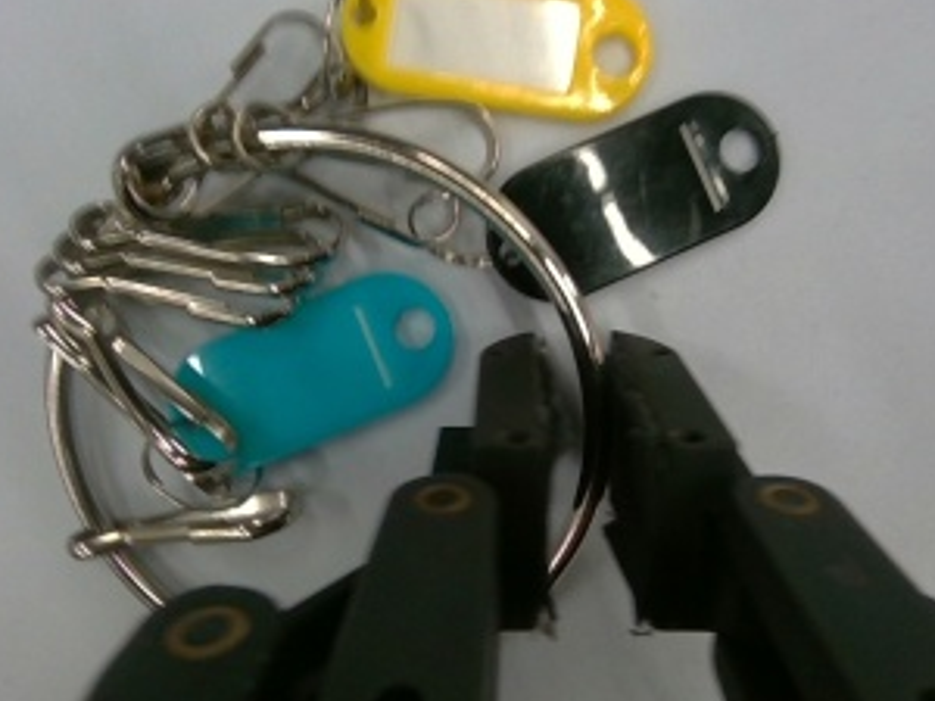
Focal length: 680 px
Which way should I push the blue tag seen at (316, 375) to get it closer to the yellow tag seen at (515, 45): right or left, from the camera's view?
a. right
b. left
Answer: a.
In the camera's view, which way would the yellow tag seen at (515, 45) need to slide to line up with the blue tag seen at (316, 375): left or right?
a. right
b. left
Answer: b.
